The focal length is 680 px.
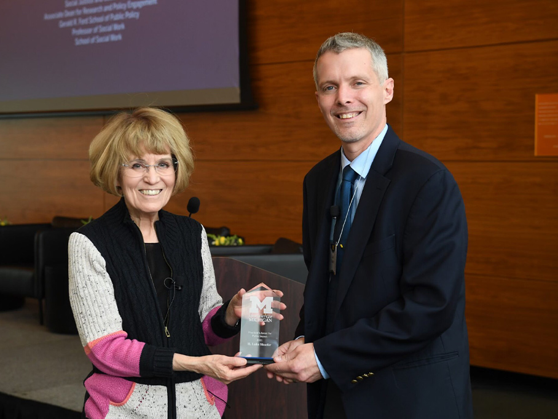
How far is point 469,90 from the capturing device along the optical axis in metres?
4.68

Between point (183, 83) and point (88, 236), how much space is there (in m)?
4.53

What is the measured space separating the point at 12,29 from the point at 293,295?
250 inches

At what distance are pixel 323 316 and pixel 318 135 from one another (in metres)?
3.86

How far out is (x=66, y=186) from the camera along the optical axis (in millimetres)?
7383

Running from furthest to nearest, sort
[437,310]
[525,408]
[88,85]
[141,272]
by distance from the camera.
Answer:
[88,85]
[525,408]
[141,272]
[437,310]

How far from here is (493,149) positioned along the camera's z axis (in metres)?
4.62

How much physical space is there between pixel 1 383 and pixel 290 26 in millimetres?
3456

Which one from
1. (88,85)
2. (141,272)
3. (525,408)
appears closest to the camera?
(141,272)

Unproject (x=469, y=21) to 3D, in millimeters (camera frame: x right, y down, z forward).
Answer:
(1293, -1279, 4649)

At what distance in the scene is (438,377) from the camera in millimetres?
1546

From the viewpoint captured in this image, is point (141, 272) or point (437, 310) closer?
point (437, 310)

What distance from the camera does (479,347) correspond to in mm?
4815

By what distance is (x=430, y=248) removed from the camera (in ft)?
4.90

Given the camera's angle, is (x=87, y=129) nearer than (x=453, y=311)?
No

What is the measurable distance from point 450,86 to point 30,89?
4.81 meters

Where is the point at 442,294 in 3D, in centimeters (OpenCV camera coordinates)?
(36, 19, 150)

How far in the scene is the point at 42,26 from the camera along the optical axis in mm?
7348

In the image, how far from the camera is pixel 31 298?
7564 millimetres

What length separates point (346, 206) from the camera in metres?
1.69

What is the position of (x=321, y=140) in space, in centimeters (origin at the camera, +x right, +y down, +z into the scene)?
(34, -55, 544)

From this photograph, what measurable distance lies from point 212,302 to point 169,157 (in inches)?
17.6

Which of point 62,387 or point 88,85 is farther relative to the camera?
point 88,85
